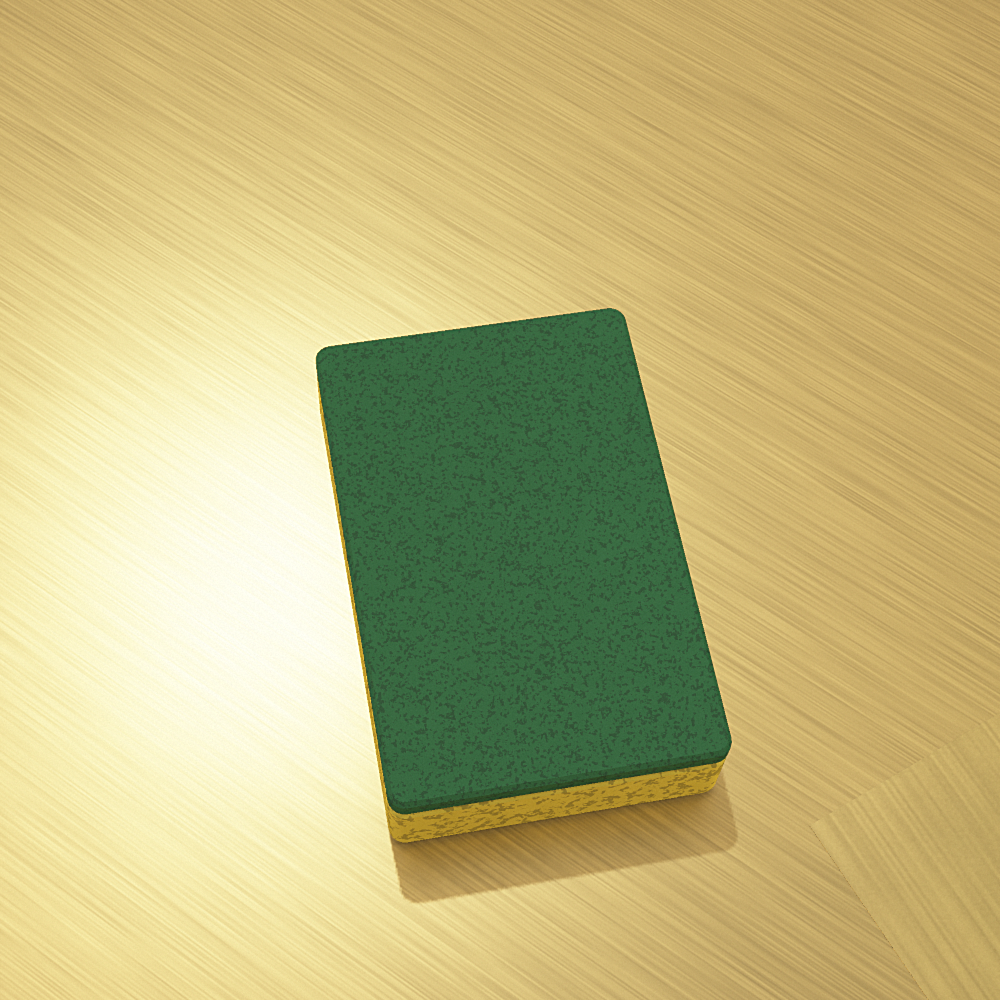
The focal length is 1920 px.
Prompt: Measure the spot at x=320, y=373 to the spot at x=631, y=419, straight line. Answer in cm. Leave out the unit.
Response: 7.2

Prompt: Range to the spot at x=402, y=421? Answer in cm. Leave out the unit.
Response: 43.7

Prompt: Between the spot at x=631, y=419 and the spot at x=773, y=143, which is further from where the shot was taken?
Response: spot at x=773, y=143

